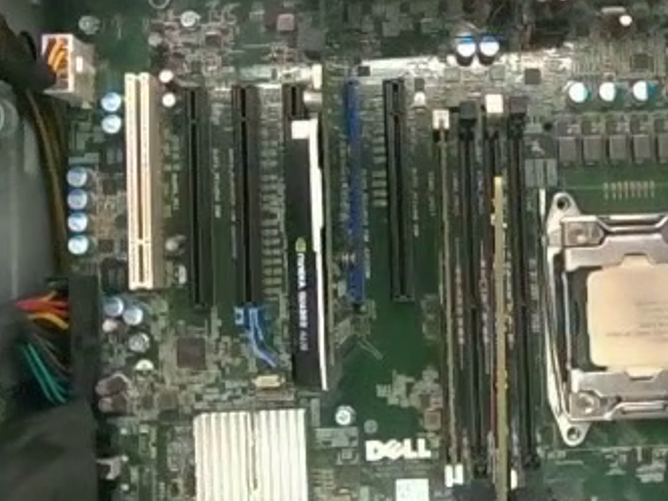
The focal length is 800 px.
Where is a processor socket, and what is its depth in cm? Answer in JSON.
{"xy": [640, 347], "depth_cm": 32.1}
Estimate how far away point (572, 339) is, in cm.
32.3
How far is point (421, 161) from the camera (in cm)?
32.9
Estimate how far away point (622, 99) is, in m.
0.333
